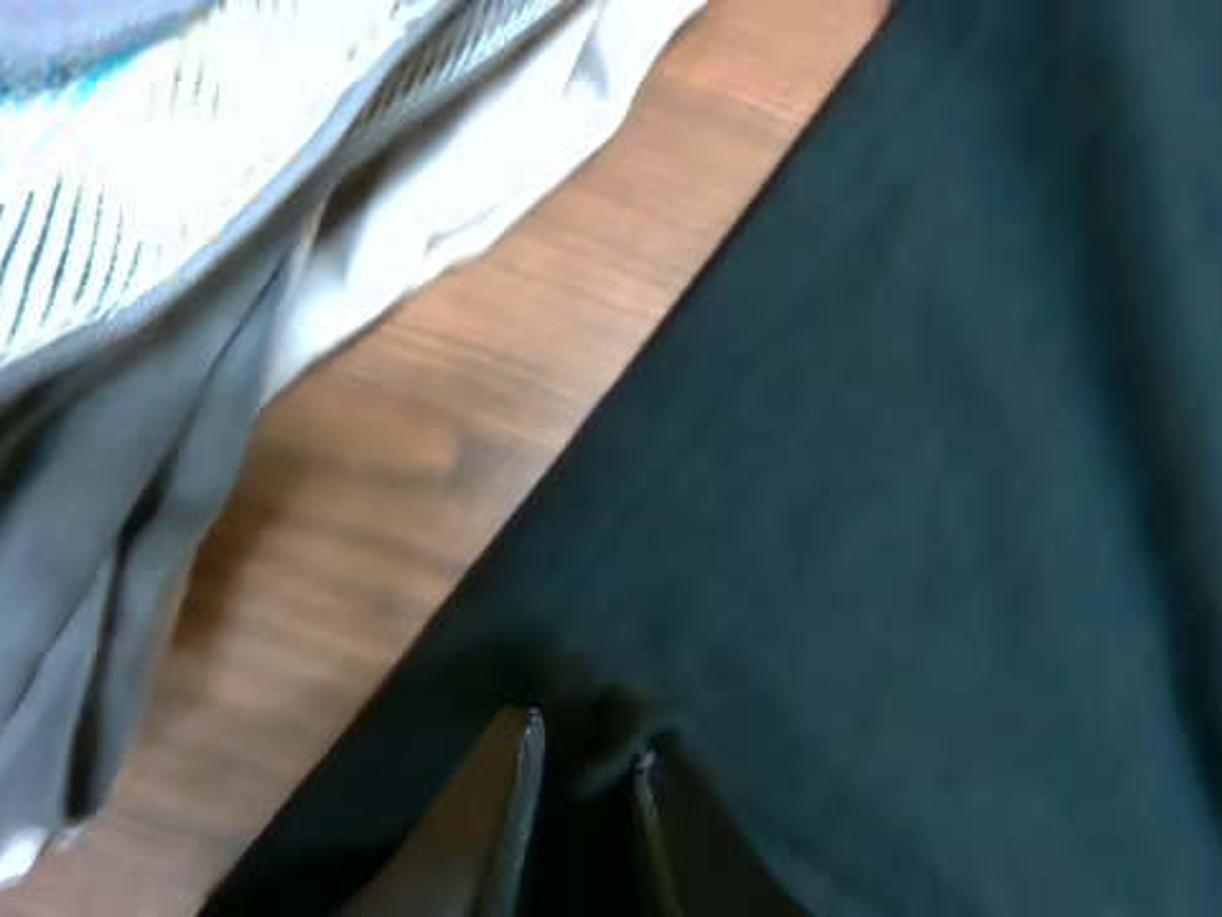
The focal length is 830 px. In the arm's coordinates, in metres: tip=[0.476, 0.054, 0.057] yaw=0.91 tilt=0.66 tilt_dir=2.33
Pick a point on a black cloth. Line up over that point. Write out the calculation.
Black cloth: pixel (955, 523)
Going straight down, the gripper lands at: (544, 703)
Error right in the picture ≈ 0.085 m
Error up in the picture ≈ 0.036 m
Picture right, in the arm's axes = (cos(yaw), sin(yaw)) = (cos(0.91), sin(0.91)) = (0.614, 0.790)
Picture up, in the arm's axes = (-sin(yaw), cos(yaw)) = (-0.790, 0.614)
Move = error right × picture right + error up × picture up = 0.085 × (0.614, 0.790) + 0.036 × (-0.790, 0.614) = (0.024, 0.089) m
Goal = tip + move = (0.476, 0.054) + (0.024, 0.089) = (0.500, 0.143) m
Length of the move = √(0.024² + 0.089²) = 0.092 m
Already lined up (within 0.02 m)? 0.092 ≥ 0.02, so no
